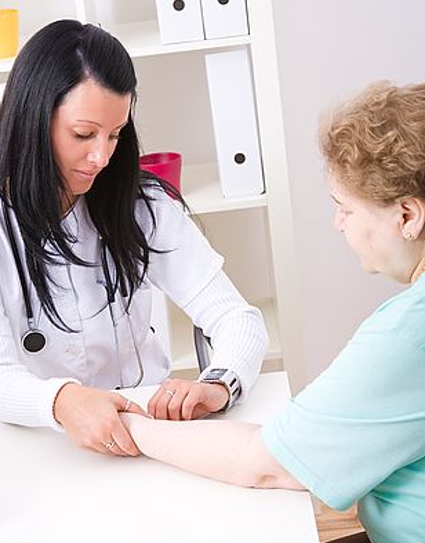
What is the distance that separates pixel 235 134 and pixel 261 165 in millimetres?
91

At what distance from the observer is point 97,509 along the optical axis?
1.31 meters

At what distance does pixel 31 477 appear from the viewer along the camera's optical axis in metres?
1.41

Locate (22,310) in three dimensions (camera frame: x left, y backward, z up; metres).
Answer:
(0.30, -1.82, -0.06)

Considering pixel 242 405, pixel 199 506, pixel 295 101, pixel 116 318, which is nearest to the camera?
pixel 199 506

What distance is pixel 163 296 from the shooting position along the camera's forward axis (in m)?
2.55

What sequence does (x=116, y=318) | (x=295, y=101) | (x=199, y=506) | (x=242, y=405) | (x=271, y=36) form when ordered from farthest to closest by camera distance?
(x=295, y=101) → (x=271, y=36) → (x=116, y=318) → (x=242, y=405) → (x=199, y=506)

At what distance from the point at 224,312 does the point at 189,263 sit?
12 cm

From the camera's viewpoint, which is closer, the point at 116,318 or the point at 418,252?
the point at 418,252

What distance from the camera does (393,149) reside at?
1.30 metres

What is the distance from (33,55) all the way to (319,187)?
1.27 metres

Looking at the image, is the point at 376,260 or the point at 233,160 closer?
the point at 376,260

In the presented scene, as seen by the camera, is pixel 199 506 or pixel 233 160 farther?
pixel 233 160

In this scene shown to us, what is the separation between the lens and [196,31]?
2380 millimetres

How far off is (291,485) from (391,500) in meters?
0.11

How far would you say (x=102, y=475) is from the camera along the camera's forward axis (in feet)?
4.57

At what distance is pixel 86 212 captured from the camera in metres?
1.86

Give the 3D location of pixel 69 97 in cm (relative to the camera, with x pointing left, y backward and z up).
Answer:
(21, -171, 26)

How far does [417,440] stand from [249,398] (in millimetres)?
400

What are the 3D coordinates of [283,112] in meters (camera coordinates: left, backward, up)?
(-0.17, -2.81, 0.39)

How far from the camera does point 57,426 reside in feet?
4.88

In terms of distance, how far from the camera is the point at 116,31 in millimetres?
2627

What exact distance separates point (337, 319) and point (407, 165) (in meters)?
1.70
